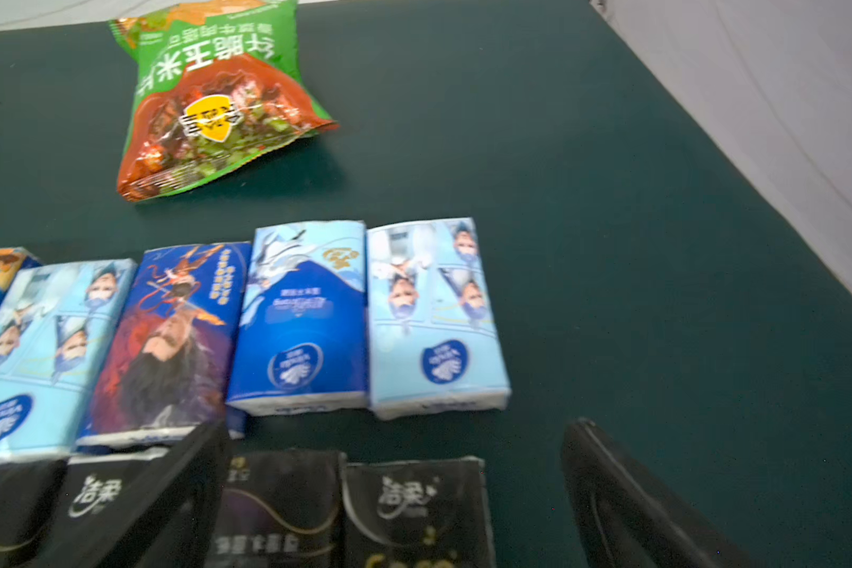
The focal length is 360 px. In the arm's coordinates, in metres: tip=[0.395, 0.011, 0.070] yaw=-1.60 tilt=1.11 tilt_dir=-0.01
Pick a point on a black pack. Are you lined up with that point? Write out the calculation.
Black pack: pixel (417, 513)
Going straight down, the gripper lands at: (385, 467)
Error right in the image: about 0.010 m
Error up in the image: about -0.012 m
Image right, in the arm's axes = (cos(yaw), sin(yaw)) = (cos(-1.60), sin(-1.60)) = (-0.029, -1.000)
Image up, in the arm's axes = (-sin(yaw), cos(yaw)) = (1.000, -0.029)
Move = error right * image right + error up * image up = 0.010 * (-0.029, -1.000) + (-0.012) * (1.000, -0.029) = (-0.012, -0.010) m
New position = tip + move = (0.395, 0.011) + (-0.012, -0.010) = (0.383, 0.001) m
Distance to move = sqrt((-0.012)^2 + (-0.010)^2) = 0.016 m
Lined up (within 0.02 m)? 0.016 < 0.02, so yes
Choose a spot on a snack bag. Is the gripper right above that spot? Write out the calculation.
Snack bag: pixel (223, 103)
Going straight down, the gripper lands at: (385, 467)
Error right in the image: about -0.096 m
Error up in the image: about 0.171 m
Image right, in the arm's axes = (cos(yaw), sin(yaw)) = (cos(-1.60), sin(-1.60)) = (-0.029, -1.000)
Image up, in the arm's axes = (-sin(yaw), cos(yaw)) = (1.000, -0.029)
Move = error right * image right + error up * image up = -0.096 * (-0.029, -1.000) + 0.171 * (1.000, -0.029) = (0.174, 0.091) m
New position = tip + move = (0.395, 0.011) + (0.174, 0.091) = (0.569, 0.102) m
Distance to move = sqrt(0.174^2 + 0.091^2) = 0.196 m
Lined up (within 0.02 m)? 0.196 >= 0.02, so no
